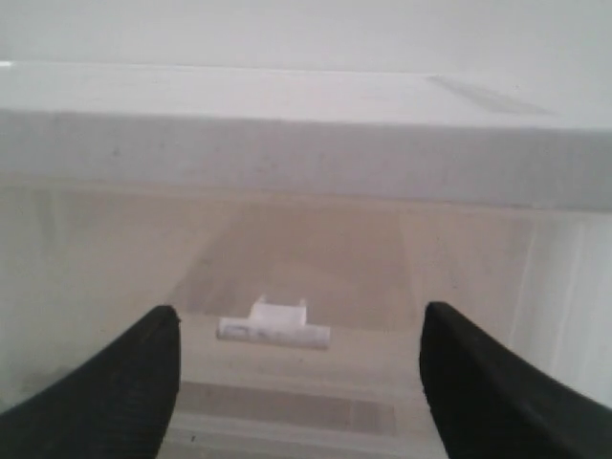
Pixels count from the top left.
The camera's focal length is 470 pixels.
Tell me the distance from the viewpoint to the spot at pixel (x=142, y=57). (Unit: inches) Round it. Reply in plain English.
Answer:
I'd estimate 14 in.
Is it the spot at pixel (x=52, y=268) or the spot at pixel (x=528, y=149) that's closer to the camera? Reply in plain English.
Answer:
The spot at pixel (x=528, y=149) is closer to the camera.
Along the viewing direction, how far away is the spot at pixel (x=24, y=391), in inches? Round it. Reply in plain English.
Answer:
Around 6 in.
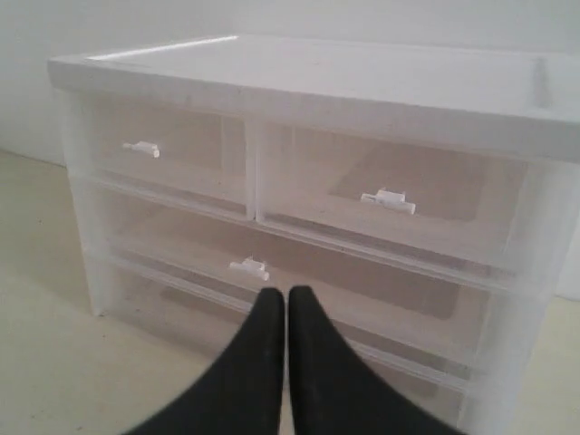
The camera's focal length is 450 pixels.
Tell me the distance from the viewpoint to the spot at pixel (x=545, y=145). (Unit: inches) Round it. Reply in plain English.
Answer:
I'd estimate 8 in.
Is it the spot at pixel (x=459, y=344) or the spot at pixel (x=407, y=44) that's closer to the camera? Reply in plain English.
Answer:
The spot at pixel (x=459, y=344) is closer to the camera.
Along the viewing direction, how far away is the spot at pixel (x=238, y=252), in inches? Round it. Reply in plain English.
Answer:
Around 13 in.
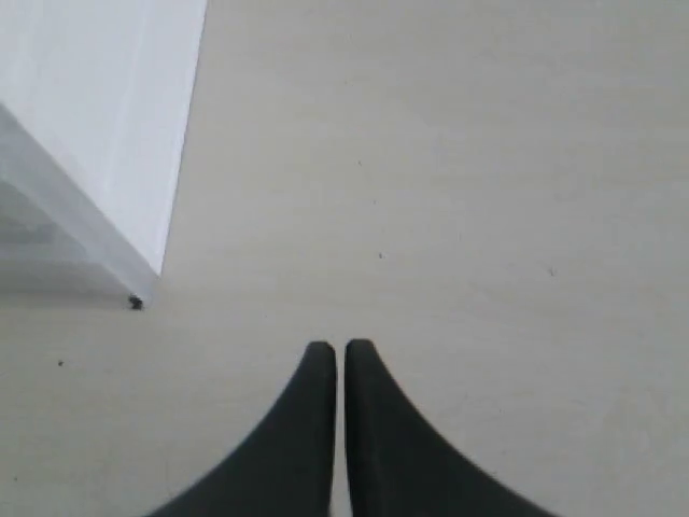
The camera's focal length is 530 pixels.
Tell me the distance from the viewpoint to the spot at pixel (x=417, y=248). (Unit: inches) Round it. Reply in plain English.
Answer:
I'd estimate 13 in.
Is it the spot at pixel (x=75, y=184) or the spot at pixel (x=256, y=391) that's closer to the camera? Reply in plain English.
Answer:
The spot at pixel (x=75, y=184) is closer to the camera.
Along the viewing direction, how far away is the spot at pixel (x=632, y=257), in inches? Round it. Reply in plain English.
Answer:
Around 13 in.
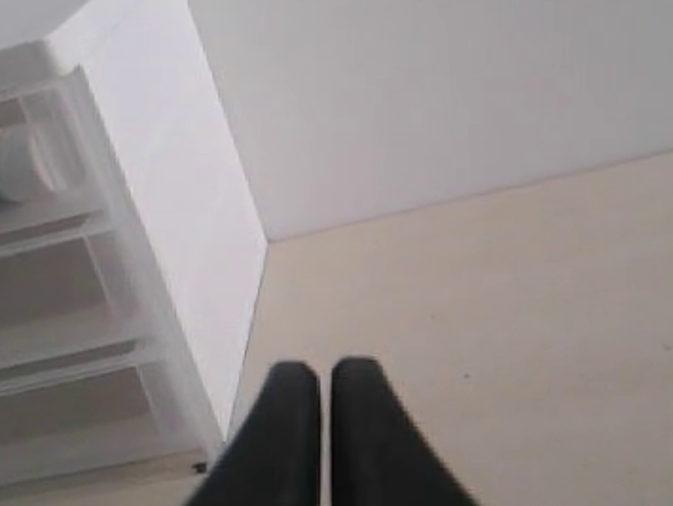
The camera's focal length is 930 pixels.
Tell me the distance from the viewpoint to the spot at pixel (x=586, y=387). (Unit: inches) Round it. Reply in plain English.
Answer:
I'd estimate 19 in.
Is it the spot at pixel (x=651, y=228) or the spot at pixel (x=6, y=425) that's closer to the camera? Reply in plain English.
Answer:
The spot at pixel (x=6, y=425) is closer to the camera.
Along the viewing direction, how far away is the spot at pixel (x=490, y=431), in inches? Round it. Reply in plain English.
Answer:
Around 18 in.
